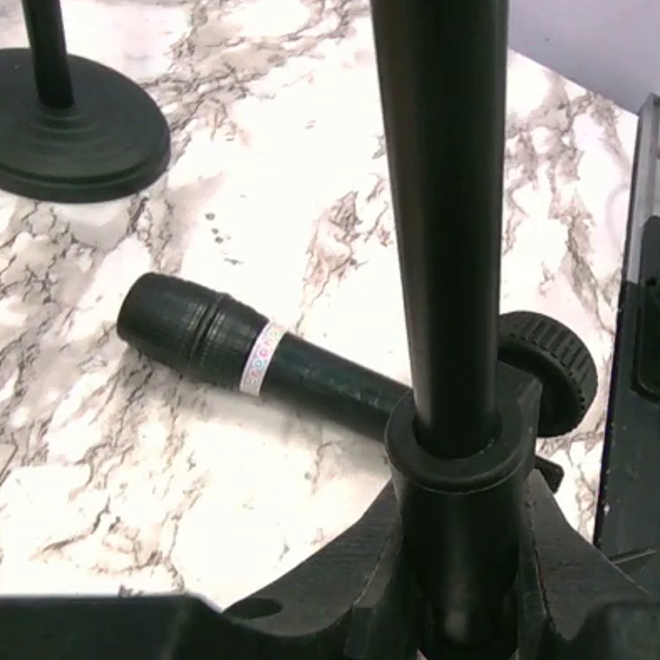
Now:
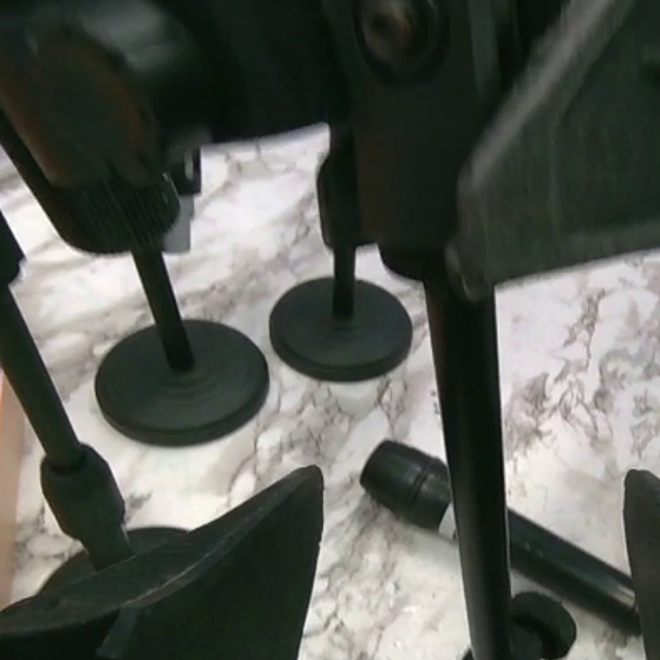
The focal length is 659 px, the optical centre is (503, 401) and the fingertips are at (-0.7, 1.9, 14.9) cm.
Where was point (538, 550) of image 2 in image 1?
[371, 398]
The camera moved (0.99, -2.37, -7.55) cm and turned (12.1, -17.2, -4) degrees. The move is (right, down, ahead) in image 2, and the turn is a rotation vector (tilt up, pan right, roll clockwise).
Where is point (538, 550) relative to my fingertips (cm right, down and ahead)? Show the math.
In image 1: (371, 398)
Lens distortion: small
Corrected for the turn = (371, 398) rotated by (-12.1, 17.2, 4) degrees = (566, 537)
Disparity in x = 566 - 538 = 28 px
Pixels from centre = 566 - 503 = 63 px
Depth = (focal length · move right - pixels from centre · move ahead) / disparity = (659 · 0.99 - 63 · (-7.55)) / 28 = (652.41 - (-475.65)) / 28 = 1128.06 / 28 = 40.3 cm
Right of the camera = (x - centre x) · depth / focal length = (538 - 503) · 40.3 / 659 = 2.1 cm
Down from the camera = (y - centre y) · depth / focal length = (550 - 401) · 40.3 / 659 = 9.1 cm
Offset = (right, down, depth) - fingertips = (2.1, 9.1, 40.3) - (-0.7, 1.9, 14.9) = (2.8, 7.2, 25.4) cm
Between the fingers? no
